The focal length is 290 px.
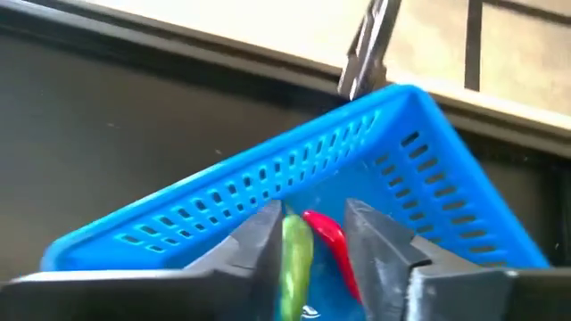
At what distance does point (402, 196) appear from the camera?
155mm

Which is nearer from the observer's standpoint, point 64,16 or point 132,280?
point 132,280

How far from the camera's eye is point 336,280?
0.493 feet

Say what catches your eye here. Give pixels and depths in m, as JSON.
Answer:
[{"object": "chili", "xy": [327, 234], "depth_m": 0.148}]

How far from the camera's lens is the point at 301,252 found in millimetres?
138

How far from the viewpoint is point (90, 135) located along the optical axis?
16.3cm

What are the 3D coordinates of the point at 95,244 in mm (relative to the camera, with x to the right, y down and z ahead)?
(-65, 28, 96)

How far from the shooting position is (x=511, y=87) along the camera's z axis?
1.268 metres

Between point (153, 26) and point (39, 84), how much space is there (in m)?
0.075

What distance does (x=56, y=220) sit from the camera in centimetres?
14.7

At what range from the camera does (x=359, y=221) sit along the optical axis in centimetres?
8.7

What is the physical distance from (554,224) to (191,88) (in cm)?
23.4

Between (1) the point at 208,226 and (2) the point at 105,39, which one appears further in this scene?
(2) the point at 105,39

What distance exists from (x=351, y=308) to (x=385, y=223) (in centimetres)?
8.8

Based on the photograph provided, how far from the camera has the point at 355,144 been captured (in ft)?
0.492

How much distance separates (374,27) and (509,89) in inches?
57.35

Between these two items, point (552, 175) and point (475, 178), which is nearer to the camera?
point (475, 178)

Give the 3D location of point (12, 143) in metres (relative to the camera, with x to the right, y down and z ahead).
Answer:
(-0.152, -0.010, 0.157)
